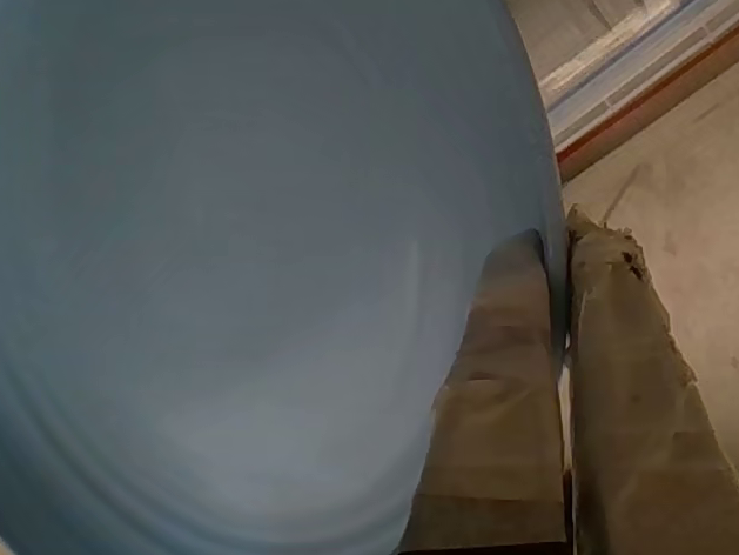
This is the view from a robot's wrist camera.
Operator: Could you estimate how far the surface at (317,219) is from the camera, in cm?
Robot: I'd estimate 18.1 cm.
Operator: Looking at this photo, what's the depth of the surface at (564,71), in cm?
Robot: Around 36.9 cm.
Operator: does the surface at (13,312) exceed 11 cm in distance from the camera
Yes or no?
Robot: Yes
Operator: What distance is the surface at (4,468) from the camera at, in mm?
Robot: I'd say 208 mm.
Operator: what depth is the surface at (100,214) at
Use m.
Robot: 0.206 m or so.
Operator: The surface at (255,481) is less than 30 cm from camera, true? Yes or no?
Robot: Yes
